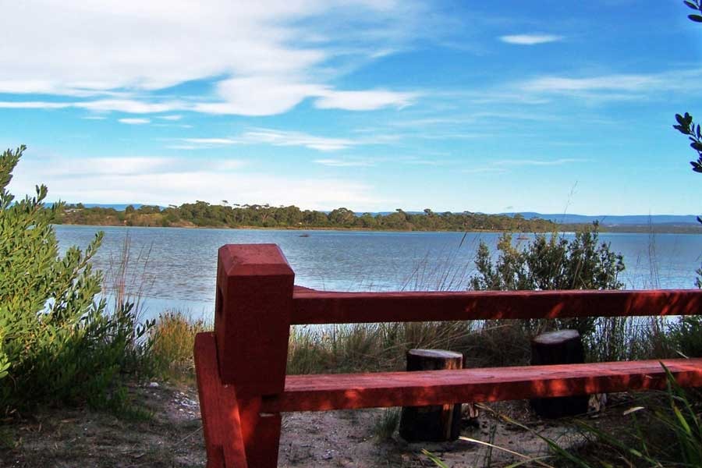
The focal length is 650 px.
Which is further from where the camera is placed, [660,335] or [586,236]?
[586,236]

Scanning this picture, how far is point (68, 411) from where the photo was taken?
421 centimetres

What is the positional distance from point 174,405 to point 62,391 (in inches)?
33.9

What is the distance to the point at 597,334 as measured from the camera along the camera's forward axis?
6.49 metres

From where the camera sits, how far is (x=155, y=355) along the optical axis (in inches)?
215

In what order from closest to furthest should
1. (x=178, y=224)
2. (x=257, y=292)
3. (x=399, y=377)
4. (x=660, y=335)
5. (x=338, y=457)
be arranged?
(x=257, y=292), (x=399, y=377), (x=338, y=457), (x=660, y=335), (x=178, y=224)

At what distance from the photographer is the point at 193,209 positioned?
3591 centimetres

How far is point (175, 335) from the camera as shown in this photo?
257 inches

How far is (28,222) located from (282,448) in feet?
7.47

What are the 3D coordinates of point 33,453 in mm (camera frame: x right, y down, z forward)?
(-1772, 1227, 3646)

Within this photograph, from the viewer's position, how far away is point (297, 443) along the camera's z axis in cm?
436

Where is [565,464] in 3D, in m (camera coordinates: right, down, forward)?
(1.01, 1.09, 3.08)

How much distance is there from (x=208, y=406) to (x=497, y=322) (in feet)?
17.7

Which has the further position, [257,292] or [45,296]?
[45,296]

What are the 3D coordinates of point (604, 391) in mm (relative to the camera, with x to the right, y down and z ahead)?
(844, 523, 2170)

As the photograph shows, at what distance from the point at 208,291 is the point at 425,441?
1120 centimetres

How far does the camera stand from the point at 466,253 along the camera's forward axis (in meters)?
9.95

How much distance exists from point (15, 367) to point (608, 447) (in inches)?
135

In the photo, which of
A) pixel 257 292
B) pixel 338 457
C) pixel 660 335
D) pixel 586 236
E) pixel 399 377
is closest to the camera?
pixel 257 292

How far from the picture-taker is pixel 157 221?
37.4 meters

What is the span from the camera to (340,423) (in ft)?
15.7

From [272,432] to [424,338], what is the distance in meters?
5.02
